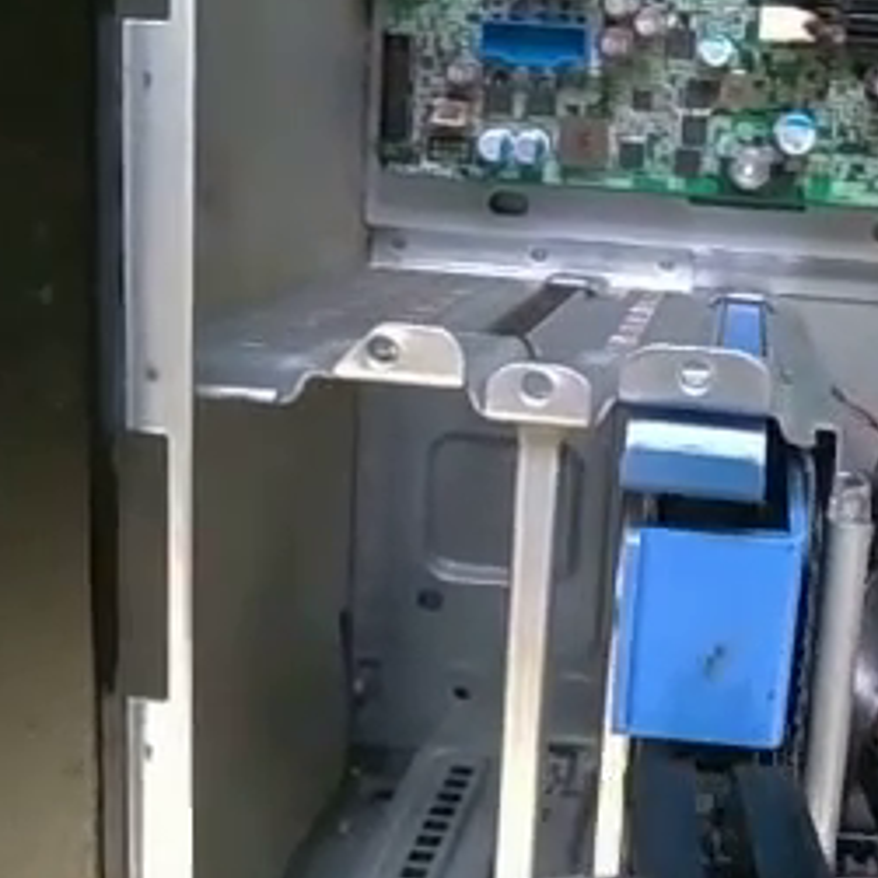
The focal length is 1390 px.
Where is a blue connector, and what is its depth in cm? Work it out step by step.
Pixel: (536, 47)
Edge pixels: (480, 45), (589, 45)
Size in pixels = 589 − 480 = 109 px
Actual size ≈ 2.3 cm
Depth = focal length × actual size / size in pixels = 1390 × 2.3 / 109 = 29.3 cm
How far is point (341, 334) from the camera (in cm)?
18.3
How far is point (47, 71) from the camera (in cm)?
14.4
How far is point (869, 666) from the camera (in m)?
0.234
